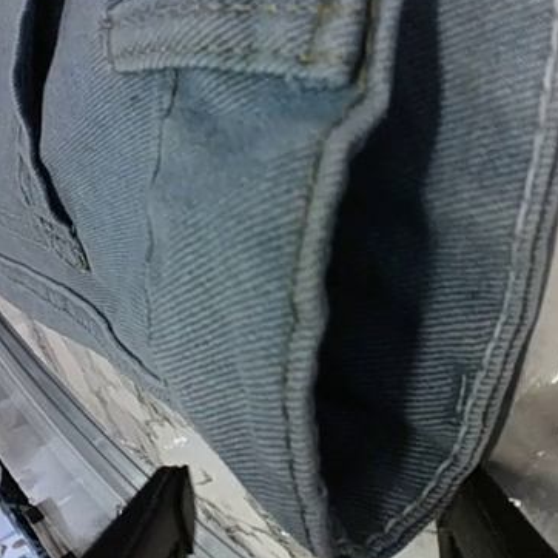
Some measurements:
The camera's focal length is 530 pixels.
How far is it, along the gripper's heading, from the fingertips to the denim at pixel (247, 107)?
0.3 in
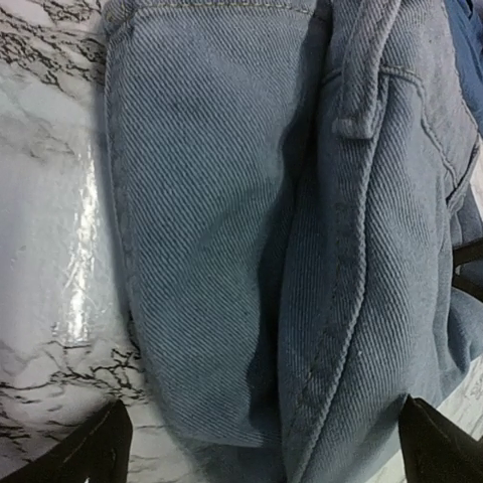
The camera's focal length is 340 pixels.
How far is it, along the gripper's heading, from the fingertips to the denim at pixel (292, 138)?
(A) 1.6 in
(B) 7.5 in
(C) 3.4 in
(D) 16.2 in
(A)
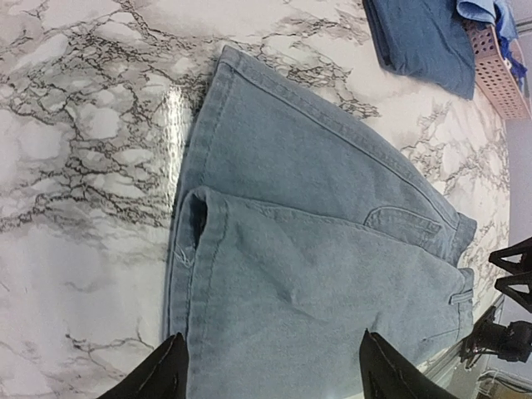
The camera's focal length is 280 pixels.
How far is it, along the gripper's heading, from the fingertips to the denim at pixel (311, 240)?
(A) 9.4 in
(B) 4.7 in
(B)
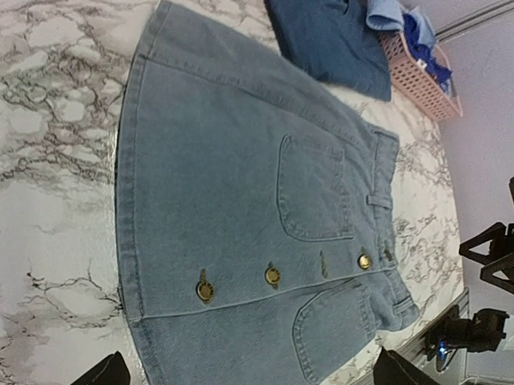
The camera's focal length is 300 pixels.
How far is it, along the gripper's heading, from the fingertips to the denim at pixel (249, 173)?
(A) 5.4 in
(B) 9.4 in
(B)
